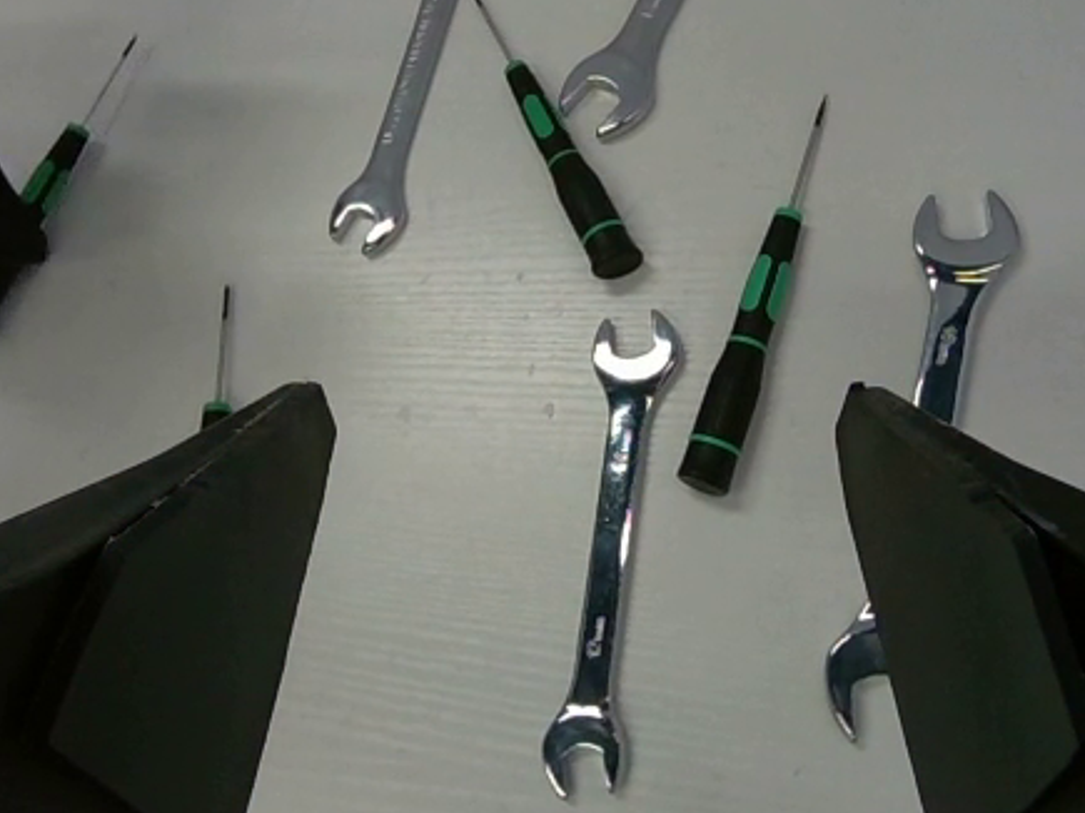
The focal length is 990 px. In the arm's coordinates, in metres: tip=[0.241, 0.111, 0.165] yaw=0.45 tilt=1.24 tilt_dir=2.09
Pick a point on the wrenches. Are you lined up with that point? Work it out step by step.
Wrenches: pixel (612, 549)
Spot straight below the gripper: (710, 536)
Error right in the picture ≈ -0.030 m
Error up in the picture ≈ -0.003 m
Picture right, in the arm's axes = (cos(yaw), sin(yaw)) = (cos(0.45), sin(0.45)) = (0.900, 0.435)
Picture up, in the arm's axes = (-sin(yaw), cos(yaw)) = (-0.435, 0.900)
Move = error right × picture right + error up × picture up = -0.030 × (0.900, 0.435) + (-0.003) × (-0.435, 0.900) = (-0.026, -0.016) m
Goal = tip + move = (0.241, 0.111) + (-0.026, -0.016) = (0.215, 0.095) m
Distance to move = √((-0.026)² + (-0.016)²) = 0.031 m
Lined up (within 0.02 m)? 0.031 ≥ 0.02, so no
